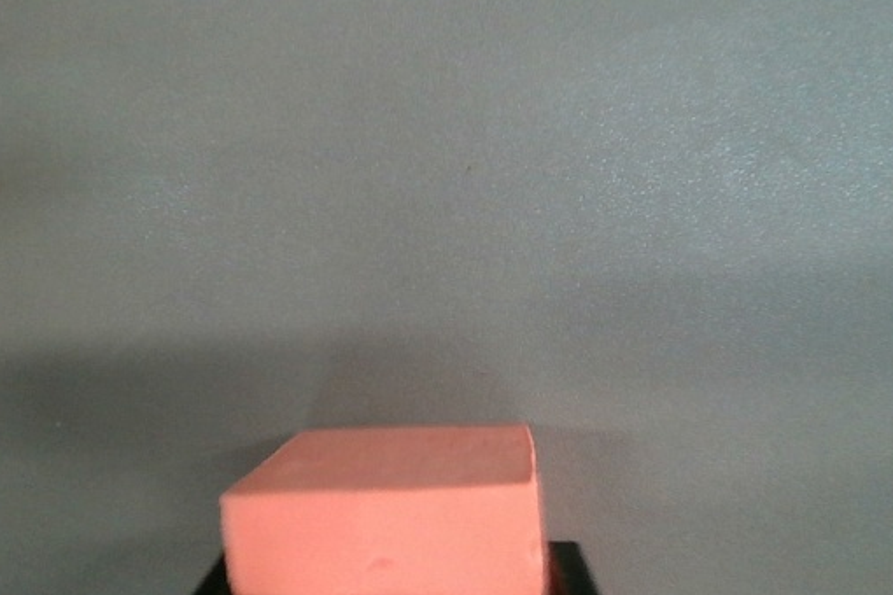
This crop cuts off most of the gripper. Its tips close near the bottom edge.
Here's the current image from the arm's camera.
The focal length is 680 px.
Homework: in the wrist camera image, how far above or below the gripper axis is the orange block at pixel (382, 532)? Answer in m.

up by 0.026

